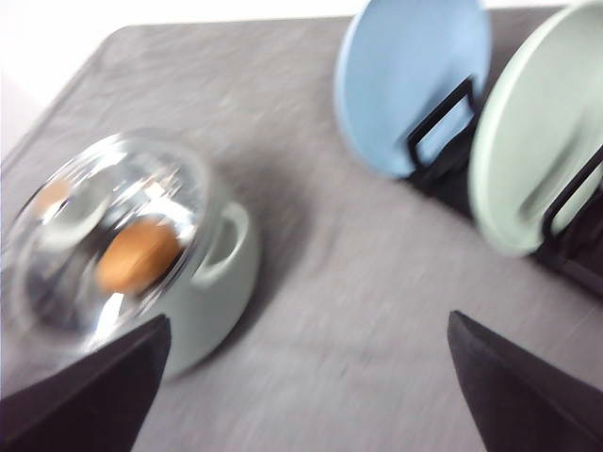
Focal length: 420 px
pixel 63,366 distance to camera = 0.38m
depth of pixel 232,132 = 0.65m
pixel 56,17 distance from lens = 1.01m
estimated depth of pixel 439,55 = 0.46m
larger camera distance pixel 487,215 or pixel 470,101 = Pixel 470,101
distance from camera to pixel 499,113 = 0.30m
